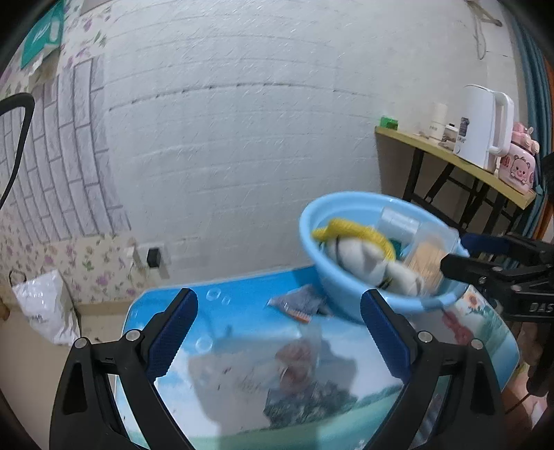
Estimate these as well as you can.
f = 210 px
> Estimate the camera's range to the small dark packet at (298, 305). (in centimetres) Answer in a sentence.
The small dark packet at (298, 305) appears at a camera distance of 23.8 centimetres.
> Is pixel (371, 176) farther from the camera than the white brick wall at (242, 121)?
Yes.
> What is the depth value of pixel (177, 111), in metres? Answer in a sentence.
The distance from the camera to pixel (177, 111) is 0.457 metres.
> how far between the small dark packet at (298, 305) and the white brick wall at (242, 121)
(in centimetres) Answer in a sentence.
The actual distance between the small dark packet at (298, 305) and the white brick wall at (242, 121) is close to 50.1 centimetres.
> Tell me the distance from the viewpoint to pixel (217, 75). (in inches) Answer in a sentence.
From where the picture was taken, pixel (217, 75) is about 17.1 inches away.
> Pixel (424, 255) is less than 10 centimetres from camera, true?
No.
